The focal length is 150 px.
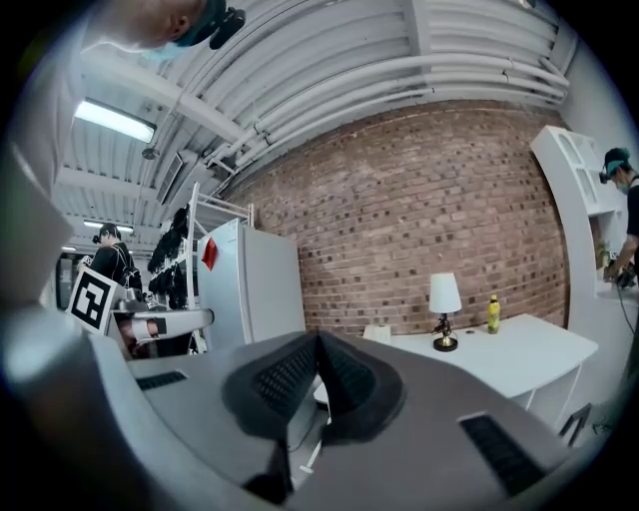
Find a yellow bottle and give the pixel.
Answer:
[494, 313]

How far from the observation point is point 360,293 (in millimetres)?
1031

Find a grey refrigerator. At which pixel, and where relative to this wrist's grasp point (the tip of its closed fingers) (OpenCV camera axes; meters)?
[255, 288], offset (-0.343, 0.128, 0.658)

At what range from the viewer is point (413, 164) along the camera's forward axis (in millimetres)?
937

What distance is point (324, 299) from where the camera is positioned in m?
1.144

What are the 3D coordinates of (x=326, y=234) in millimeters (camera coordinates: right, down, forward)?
(53, -168, 1185)

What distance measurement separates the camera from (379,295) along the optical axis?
974mm

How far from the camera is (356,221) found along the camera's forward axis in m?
1.090

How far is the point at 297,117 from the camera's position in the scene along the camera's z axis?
1.129 metres

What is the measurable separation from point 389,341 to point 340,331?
1.299ft

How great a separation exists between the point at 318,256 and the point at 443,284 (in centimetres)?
86.6

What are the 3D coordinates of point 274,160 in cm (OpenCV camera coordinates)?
(-55.2, -113.8, 159.1)

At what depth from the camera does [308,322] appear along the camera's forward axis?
1.193 m

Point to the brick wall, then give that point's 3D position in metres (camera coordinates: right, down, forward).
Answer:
(419, 200), at (0.694, -0.385, 0.908)

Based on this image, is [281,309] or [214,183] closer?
[281,309]

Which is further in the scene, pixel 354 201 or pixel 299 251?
pixel 299 251

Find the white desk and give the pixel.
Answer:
(508, 351)

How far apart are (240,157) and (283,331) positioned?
1.874 meters

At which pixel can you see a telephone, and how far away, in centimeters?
(377, 332), 87.3 centimeters

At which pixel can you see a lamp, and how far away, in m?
(444, 297), 0.585 m

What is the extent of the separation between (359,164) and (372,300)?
3.553 ft

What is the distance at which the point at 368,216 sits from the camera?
1054 mm
